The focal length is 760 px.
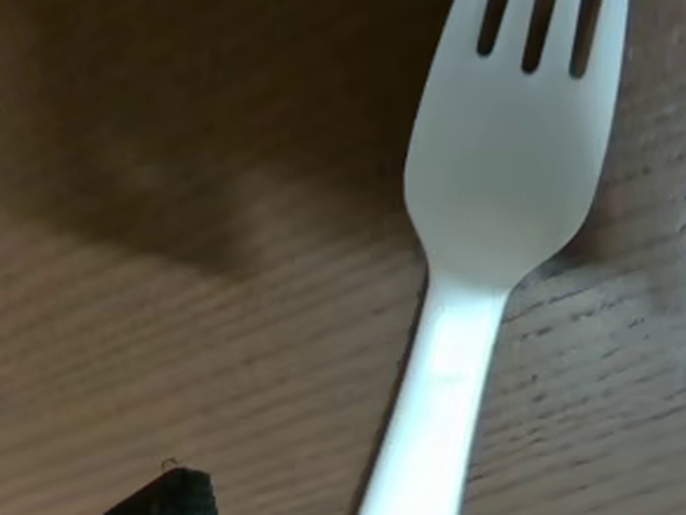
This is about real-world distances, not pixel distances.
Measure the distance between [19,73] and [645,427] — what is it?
11.5 cm

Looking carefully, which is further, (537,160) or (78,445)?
(78,445)

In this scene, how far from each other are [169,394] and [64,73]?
5.8 cm

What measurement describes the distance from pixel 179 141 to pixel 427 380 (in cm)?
5.6

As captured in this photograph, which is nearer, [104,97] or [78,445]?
[104,97]

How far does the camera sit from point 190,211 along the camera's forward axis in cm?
12.5

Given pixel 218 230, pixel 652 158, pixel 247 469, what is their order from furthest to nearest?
1. pixel 247 469
2. pixel 218 230
3. pixel 652 158

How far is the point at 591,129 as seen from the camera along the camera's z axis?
104mm

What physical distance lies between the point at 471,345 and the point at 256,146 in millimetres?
47

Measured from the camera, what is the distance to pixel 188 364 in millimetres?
139

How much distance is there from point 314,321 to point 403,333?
0.015 metres

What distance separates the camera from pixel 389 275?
0.123m

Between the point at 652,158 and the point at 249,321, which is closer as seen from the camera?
the point at 652,158

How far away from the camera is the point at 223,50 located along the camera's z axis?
113mm

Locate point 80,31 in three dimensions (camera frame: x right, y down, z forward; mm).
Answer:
(-38, -33, 116)

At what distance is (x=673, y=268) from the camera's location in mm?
112

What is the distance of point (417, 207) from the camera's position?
0.367 feet

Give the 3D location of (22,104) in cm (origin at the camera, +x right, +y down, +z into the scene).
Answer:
(-4.8, -2.4, 12.3)

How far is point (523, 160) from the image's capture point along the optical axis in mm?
107

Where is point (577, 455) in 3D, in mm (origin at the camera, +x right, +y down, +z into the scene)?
(41, 35, 130)

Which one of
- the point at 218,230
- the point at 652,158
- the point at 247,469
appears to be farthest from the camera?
the point at 247,469

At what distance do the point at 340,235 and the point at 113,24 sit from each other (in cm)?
4.5

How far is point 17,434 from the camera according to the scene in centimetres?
15.5
